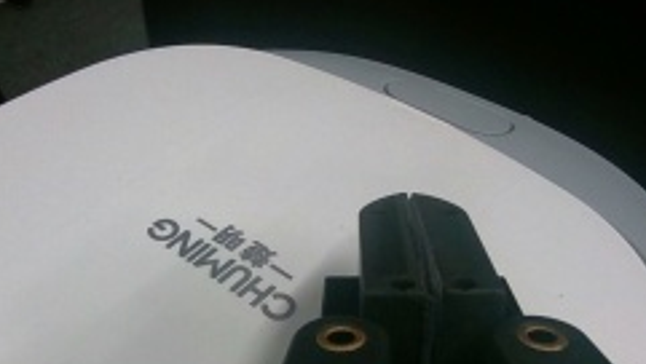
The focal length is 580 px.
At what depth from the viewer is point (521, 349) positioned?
6.8cm

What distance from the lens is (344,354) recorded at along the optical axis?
68 millimetres

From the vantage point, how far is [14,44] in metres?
1.930

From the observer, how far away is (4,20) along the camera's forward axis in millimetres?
2053

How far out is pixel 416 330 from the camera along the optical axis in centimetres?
7.9

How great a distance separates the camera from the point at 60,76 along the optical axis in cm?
179.8

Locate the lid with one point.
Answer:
[28,309]

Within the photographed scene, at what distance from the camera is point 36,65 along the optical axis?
1833 mm
